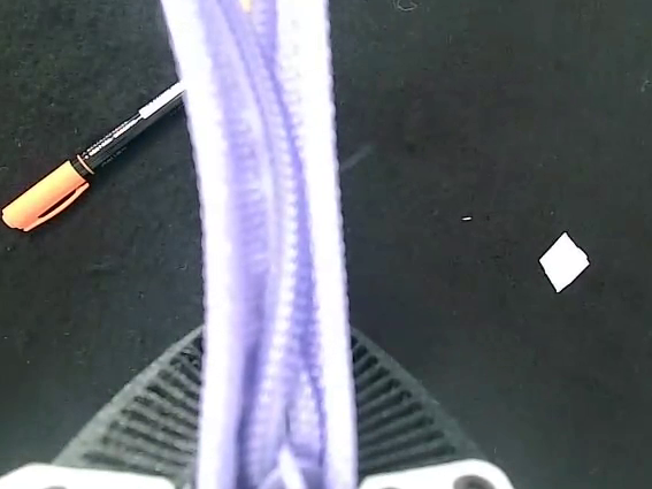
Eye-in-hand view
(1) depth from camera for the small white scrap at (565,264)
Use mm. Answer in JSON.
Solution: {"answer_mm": 270}
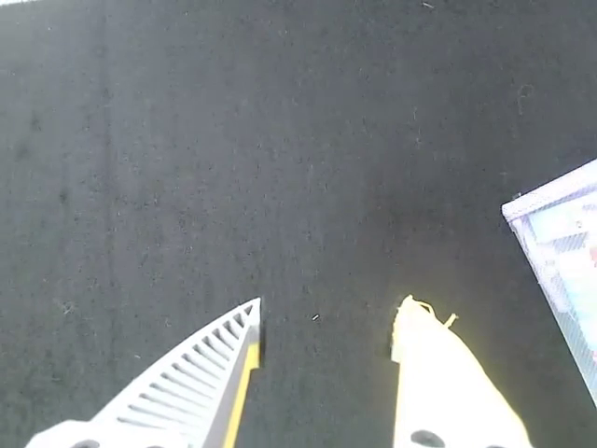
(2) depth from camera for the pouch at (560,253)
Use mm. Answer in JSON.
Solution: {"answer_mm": 223}
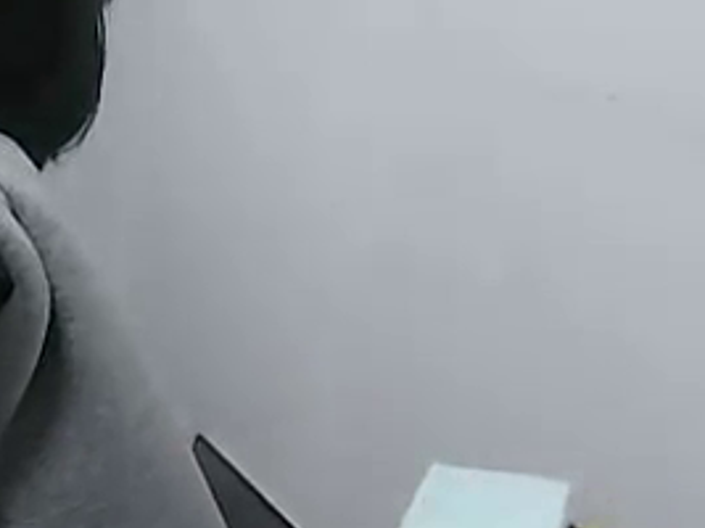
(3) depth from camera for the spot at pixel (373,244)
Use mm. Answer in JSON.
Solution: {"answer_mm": 1100}
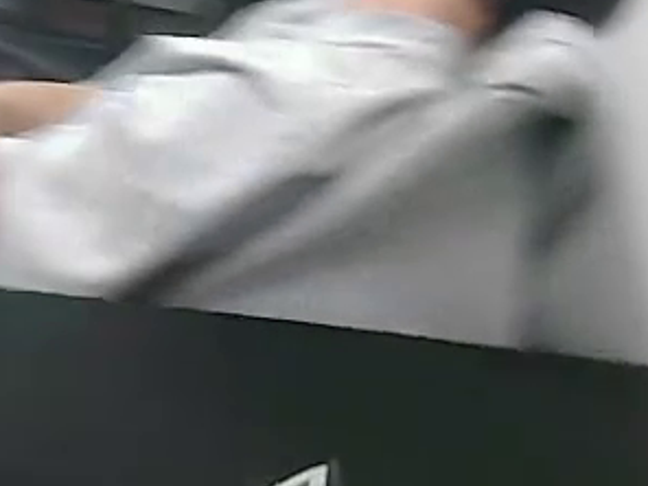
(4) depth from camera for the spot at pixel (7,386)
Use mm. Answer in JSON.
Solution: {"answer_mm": 464}
